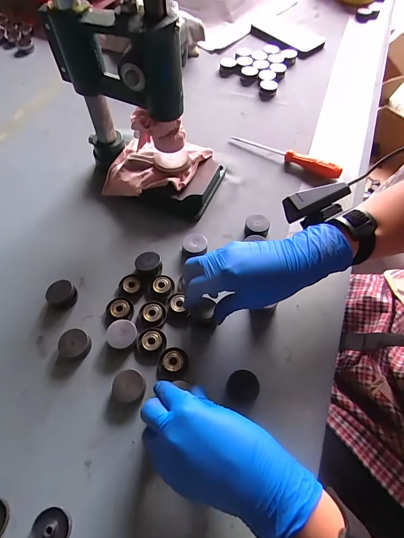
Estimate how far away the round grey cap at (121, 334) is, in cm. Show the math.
Edges: (105, 335), (137, 335)
Physical size: about 3.6 cm
Apparent size = 137 - 105 = 32 px
Focal length: about 310 px
Distance = focal length * physical size / apparent size = 310 * 3.6 / 32 = 34.9 cm
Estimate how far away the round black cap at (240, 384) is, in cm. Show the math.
Edges: (225, 386), (259, 386)
Physical size: about 3.5 cm
Apparent size = 259 - 225 = 34 px
Distance = focal length * physical size / apparent size = 310 * 3.5 / 34 = 31.9 cm
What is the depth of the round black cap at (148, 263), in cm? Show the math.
Edges: (134, 264), (162, 264)
Physical size: about 3.5 cm
Apparent size = 162 - 134 = 28 px
Distance = focal length * physical size / apparent size = 310 * 3.5 / 28 = 38.8 cm
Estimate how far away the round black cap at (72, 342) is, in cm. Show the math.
Edges: (57, 344), (91, 344)
Physical size: about 3.8 cm
Apparent size = 91 - 57 = 34 px
Distance = focal length * physical size / apparent size = 310 * 3.8 / 34 = 34.6 cm
